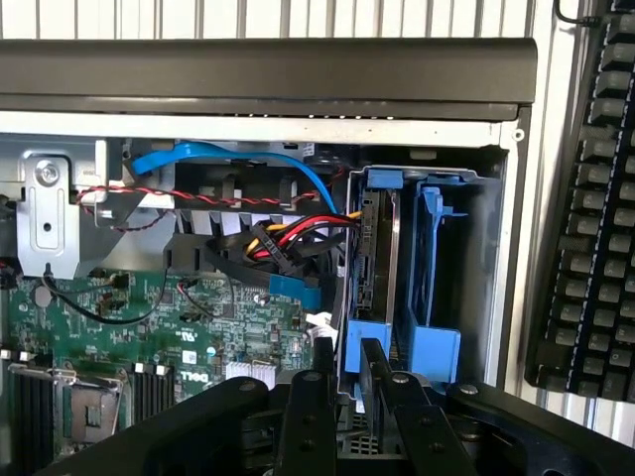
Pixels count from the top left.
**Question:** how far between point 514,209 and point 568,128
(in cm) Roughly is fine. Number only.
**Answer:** 21

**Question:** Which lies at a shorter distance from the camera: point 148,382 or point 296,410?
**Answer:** point 296,410

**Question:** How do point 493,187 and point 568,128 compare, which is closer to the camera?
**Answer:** point 493,187

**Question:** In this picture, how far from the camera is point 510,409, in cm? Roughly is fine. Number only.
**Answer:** 9

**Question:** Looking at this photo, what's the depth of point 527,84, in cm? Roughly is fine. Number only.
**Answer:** 16

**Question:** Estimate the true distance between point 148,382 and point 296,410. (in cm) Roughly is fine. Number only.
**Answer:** 33

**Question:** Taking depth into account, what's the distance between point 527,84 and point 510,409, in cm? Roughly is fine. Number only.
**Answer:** 13

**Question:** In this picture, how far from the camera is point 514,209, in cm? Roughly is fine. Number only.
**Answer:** 17

